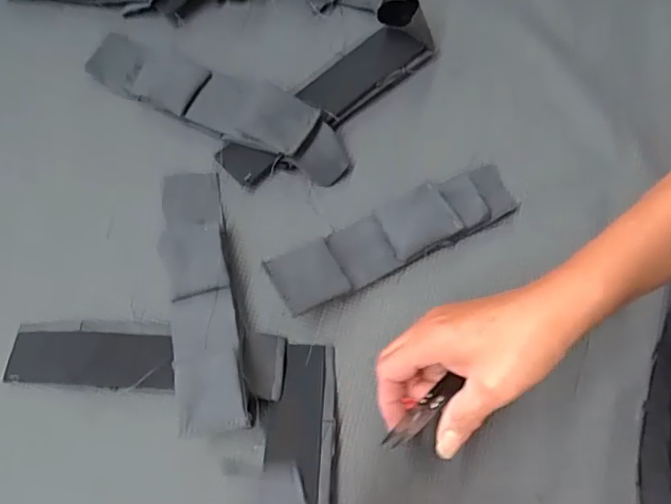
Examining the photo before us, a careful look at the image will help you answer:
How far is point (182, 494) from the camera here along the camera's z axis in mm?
392

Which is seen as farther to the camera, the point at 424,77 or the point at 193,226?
the point at 424,77

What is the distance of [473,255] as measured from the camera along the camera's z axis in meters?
0.43

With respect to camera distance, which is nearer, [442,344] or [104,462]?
[442,344]

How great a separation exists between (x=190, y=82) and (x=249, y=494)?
320 millimetres

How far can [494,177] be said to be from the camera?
436 millimetres

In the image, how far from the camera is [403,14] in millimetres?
422

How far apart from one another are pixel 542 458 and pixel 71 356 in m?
0.34

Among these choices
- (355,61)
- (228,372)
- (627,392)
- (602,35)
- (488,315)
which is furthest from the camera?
(602,35)

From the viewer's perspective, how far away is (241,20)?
478mm

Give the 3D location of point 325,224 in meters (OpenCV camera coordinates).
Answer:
(-0.008, -0.022, 0.434)

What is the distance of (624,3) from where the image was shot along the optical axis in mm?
535

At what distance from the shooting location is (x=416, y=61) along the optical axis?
450mm

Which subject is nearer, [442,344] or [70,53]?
[442,344]

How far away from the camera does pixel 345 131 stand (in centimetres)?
45.0

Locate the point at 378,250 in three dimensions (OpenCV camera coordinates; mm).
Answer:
(32, -1, 411)

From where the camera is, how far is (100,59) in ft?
1.53

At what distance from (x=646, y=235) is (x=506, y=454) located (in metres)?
0.18

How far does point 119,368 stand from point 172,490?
0.10 m

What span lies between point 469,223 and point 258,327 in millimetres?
175

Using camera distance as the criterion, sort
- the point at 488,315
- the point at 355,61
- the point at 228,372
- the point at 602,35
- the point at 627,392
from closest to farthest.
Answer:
the point at 488,315
the point at 228,372
the point at 627,392
the point at 355,61
the point at 602,35

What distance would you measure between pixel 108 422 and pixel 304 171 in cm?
24.2

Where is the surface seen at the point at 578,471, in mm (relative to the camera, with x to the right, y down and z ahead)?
(168, 152, 392)
